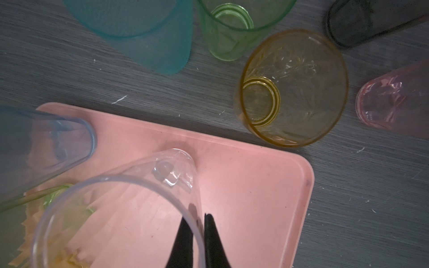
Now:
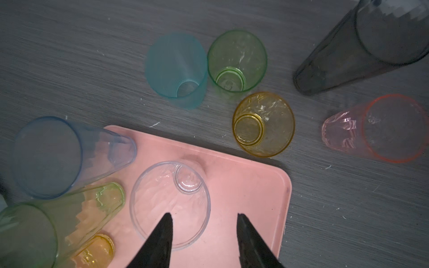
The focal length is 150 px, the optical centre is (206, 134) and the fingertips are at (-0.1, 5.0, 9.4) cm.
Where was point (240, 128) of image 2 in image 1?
[245, 101]
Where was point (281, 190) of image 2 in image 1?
[299, 183]
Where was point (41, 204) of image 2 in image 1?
out of view
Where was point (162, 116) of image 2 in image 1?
[130, 87]
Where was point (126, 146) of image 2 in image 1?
[76, 134]
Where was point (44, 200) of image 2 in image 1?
out of view
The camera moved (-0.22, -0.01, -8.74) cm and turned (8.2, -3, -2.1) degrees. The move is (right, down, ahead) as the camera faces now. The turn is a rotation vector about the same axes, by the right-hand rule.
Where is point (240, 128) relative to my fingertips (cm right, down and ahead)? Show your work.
In image 1: (245, 101)
Lens distortion: small
Corrected for the turn = (245, 101) rotated by (-8.2, 3, 2.1) degrees = (253, 124)
Shift in x = 253 - 240 = 13 px
Pixels from centre = 253 - 206 = 47 px
Depth = (focal length * move right - pixels from centre * move ahead) / shift = (150 * (-0.22) - 47 * (-8.74)) / 13 = (-33 - (-410.78)) / 13 = 377.78 / 13 = 29.1 cm
Right of the camera ~ 6.6 cm
Down from the camera ~ -1.0 cm
Offset = (right, down, depth) - fingertips = (6.6, -1.0, 29.1) - (-0.1, 5.0, 9.4) = (6.7, -6.0, 19.7) cm
Between the fingers? no
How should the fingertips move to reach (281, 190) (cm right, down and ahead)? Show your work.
In image 1: (299, 183)
Lens distortion: small
Corrected for the turn = (299, 183) rotated by (-8.2, 3, 2.1) degrees = (314, 214)
Shift in x = 314 - 281 = 33 px
Pixels from centre = 314 - 206 = 108 px
Depth = (focal length * move right - pixels from centre * move ahead) / shift = (150 * (-0.22) - 108 * (-8.74)) / 33 = (-33 - (-943.92)) / 33 = 910.92 / 33 = 27.6 cm
Right of the camera ~ 13.9 cm
Down from the camera ~ 9.6 cm
Offset = (right, down, depth) - fingertips = (13.9, 9.6, 27.6) - (-0.1, 5.0, 9.4) = (14.0, 4.6, 18.2) cm
Between the fingers? no
